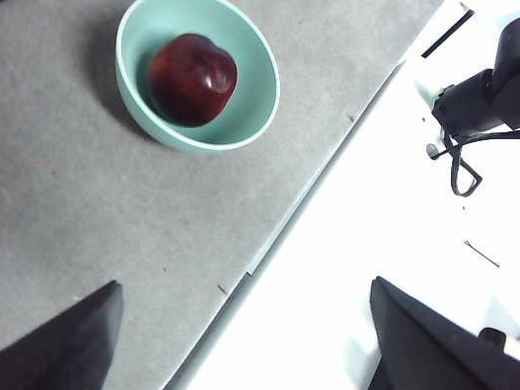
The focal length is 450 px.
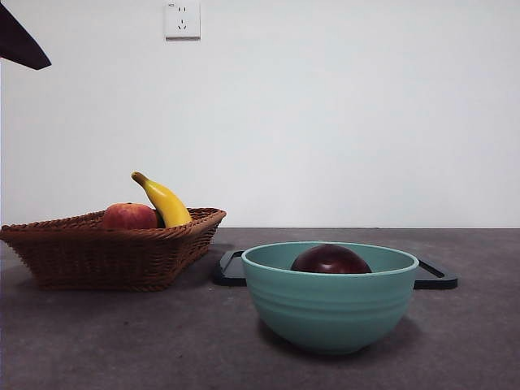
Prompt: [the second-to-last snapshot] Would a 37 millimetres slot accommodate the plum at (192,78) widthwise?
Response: No.

